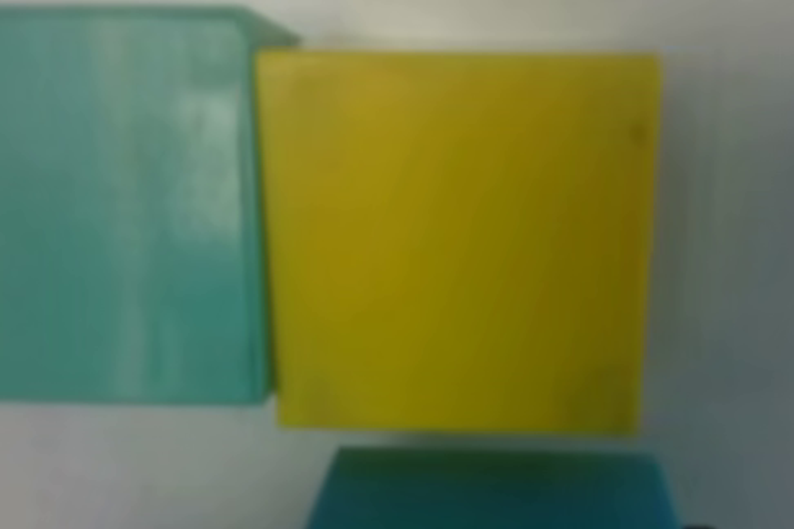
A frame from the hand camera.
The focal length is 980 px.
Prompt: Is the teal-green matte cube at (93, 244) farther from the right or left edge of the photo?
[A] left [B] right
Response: B

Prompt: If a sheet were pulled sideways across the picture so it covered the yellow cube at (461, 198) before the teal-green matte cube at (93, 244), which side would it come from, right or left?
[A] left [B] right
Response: B

